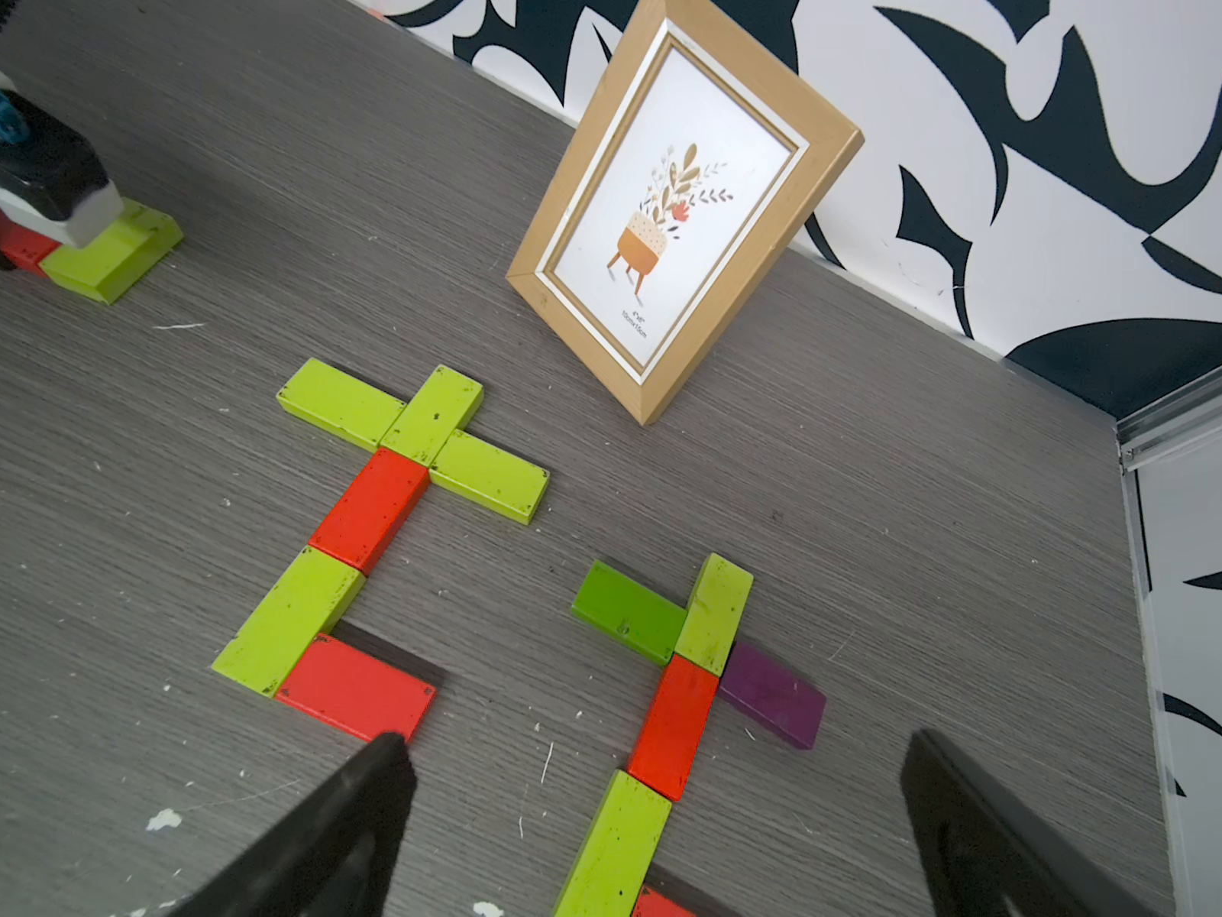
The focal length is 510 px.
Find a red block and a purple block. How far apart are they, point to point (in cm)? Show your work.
Red block: at (355, 533), depth ≈ 25.9 cm
Purple block: at (763, 689), depth ≈ 27.9 cm
Offset across the image ≈ 22.5 cm
Depth offset = 27.9 − 25.9 = 2.0 cm
Total distance = √(offset across the image² + depth offset²) = √(22.5² + 2.0²) = 22.6 cm
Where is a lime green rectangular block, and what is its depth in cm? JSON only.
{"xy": [101, 269], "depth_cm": 28.6}
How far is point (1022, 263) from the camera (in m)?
0.443
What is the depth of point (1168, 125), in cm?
34.7
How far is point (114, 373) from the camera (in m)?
0.285
